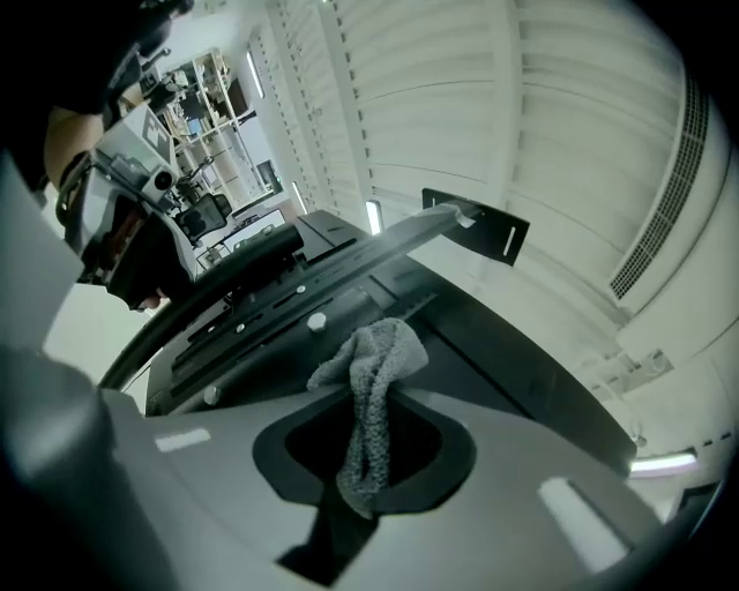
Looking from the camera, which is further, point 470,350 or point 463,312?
point 463,312

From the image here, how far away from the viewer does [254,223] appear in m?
2.006

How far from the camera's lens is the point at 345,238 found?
0.477 meters

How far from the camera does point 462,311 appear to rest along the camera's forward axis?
0.269 meters

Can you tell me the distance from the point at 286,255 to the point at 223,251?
404.1cm

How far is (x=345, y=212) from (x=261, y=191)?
2.528 meters

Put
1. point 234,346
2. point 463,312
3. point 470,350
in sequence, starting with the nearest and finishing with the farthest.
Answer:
point 234,346 → point 470,350 → point 463,312

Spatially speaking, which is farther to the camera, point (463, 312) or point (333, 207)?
point (333, 207)

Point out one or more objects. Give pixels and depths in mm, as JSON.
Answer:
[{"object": "cloth", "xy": [370, 393], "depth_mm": 92}, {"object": "black mounting bars", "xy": [289, 313], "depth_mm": 186}]

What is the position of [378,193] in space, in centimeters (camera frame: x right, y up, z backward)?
(12.5, 138.4, -221.3)

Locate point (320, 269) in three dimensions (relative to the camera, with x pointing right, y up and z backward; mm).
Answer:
(-65, 32, -228)

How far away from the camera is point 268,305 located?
0.660 ft

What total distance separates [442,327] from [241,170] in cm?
530.8

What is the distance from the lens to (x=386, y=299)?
0.972 ft

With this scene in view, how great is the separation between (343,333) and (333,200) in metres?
4.014

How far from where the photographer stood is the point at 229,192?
10.421 feet

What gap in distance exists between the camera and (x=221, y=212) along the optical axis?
1.776 m

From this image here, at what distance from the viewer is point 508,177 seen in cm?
84.3
